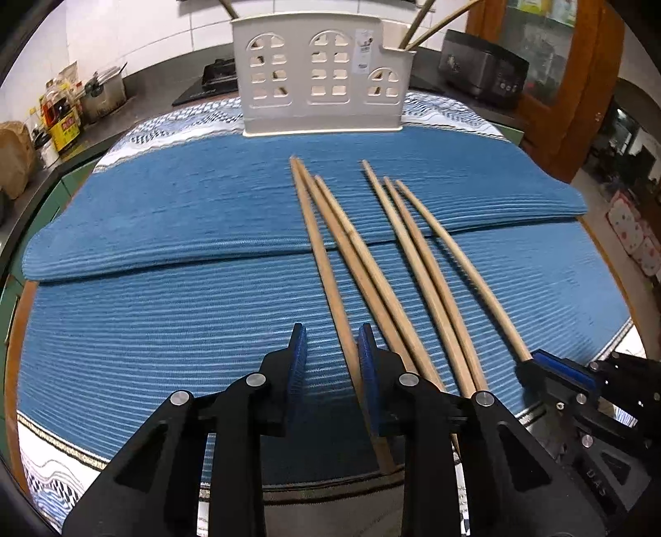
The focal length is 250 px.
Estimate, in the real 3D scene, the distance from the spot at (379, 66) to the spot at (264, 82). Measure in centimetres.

approx. 11.9 centimetres

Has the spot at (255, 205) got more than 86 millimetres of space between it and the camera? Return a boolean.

true

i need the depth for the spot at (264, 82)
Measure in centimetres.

approx. 20.2 centimetres

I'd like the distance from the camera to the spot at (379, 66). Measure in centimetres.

approx. 20.2 centimetres

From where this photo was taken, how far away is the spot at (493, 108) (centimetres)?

approx. 58.8 centimetres

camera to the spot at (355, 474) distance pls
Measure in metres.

approx. 0.091 metres

